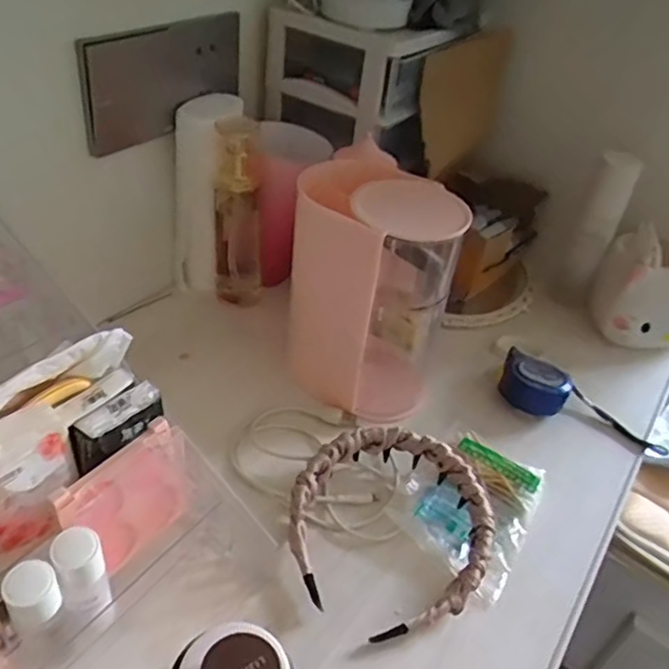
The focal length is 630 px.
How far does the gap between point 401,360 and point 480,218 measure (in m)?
0.24

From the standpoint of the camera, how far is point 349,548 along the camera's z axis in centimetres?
43.1

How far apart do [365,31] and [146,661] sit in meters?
0.52

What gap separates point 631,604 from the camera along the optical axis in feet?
3.09

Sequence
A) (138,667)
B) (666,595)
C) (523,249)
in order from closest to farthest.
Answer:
(138,667), (523,249), (666,595)

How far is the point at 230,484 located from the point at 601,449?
309mm

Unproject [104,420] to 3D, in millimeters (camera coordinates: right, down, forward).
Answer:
(-125, 47, 340)

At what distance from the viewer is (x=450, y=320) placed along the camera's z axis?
637 millimetres

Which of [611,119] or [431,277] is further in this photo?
[611,119]

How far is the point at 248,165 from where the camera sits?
55.2 centimetres

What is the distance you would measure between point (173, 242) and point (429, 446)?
12.73 inches

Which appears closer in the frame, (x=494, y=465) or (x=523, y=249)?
(x=494, y=465)

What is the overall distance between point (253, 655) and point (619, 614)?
852mm

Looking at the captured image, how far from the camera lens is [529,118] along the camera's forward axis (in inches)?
29.45

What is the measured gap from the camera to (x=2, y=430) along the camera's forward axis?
1.028 feet

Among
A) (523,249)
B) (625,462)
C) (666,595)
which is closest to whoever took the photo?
(625,462)

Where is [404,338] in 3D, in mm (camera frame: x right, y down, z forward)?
(54, 3, 492)

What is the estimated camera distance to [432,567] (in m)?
0.42

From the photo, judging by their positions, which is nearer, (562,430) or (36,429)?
(36,429)

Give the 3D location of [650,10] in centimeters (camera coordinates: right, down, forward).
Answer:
(20.9, -21.4, 41.7)

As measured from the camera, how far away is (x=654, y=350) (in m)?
0.66

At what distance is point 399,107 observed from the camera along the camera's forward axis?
57.5cm

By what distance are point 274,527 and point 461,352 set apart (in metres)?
0.29
